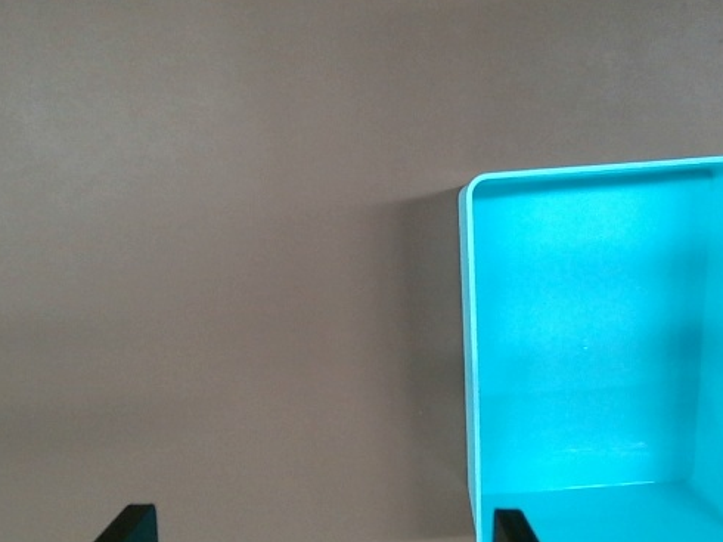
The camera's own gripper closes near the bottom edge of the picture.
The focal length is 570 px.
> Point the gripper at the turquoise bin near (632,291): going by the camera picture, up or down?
up
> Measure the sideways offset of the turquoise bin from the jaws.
25.3 cm right
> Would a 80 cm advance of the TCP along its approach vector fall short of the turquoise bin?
no
